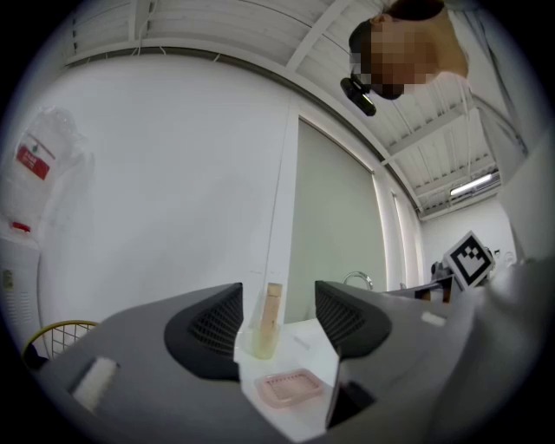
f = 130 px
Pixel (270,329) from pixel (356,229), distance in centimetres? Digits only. 108.1
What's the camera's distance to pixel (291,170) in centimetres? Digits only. 66.9
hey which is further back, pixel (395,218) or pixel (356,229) pixel (395,218)
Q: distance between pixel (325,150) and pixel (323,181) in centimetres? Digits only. 48.4
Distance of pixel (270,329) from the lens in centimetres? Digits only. 32.0
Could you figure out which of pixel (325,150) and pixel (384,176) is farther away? pixel (384,176)
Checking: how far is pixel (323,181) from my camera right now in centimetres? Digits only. 102.4
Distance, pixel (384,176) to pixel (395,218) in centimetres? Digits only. 69.7
